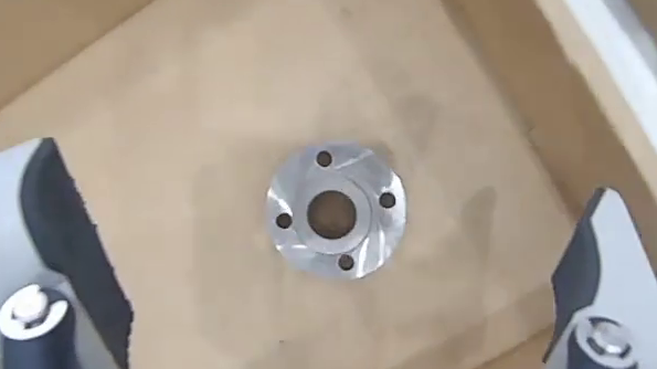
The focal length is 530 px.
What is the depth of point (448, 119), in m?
0.21
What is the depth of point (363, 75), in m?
0.21
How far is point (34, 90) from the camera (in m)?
0.23
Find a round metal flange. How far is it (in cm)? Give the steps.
Location: (334, 201)
Opposite edges: (266, 211), (405, 211)
Span in pixels = 405 - 266 = 139 px
Real span ≈ 5.6 cm
Depth = focal length × real span / span in pixels = 530 × 5.6 / 139 = 21.4 cm
